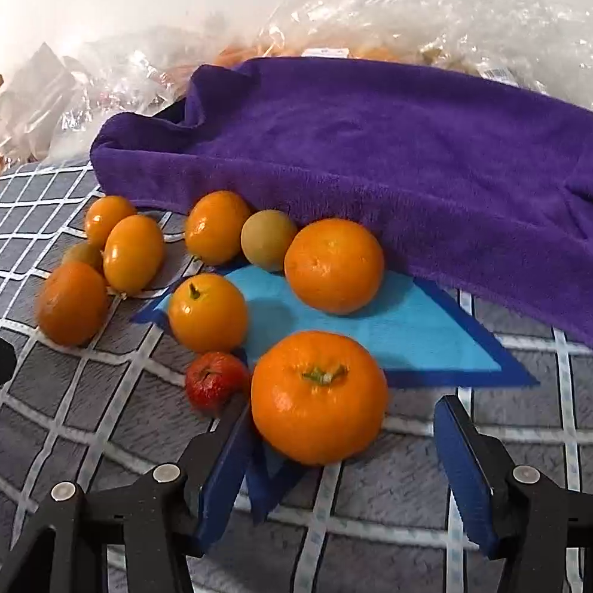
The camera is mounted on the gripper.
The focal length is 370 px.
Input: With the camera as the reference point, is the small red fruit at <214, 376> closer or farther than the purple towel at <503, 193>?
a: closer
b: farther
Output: a
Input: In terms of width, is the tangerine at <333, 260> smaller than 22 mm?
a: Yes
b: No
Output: b
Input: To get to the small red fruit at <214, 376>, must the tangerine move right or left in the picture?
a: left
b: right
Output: a
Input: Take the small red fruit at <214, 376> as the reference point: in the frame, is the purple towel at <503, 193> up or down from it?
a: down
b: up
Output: b
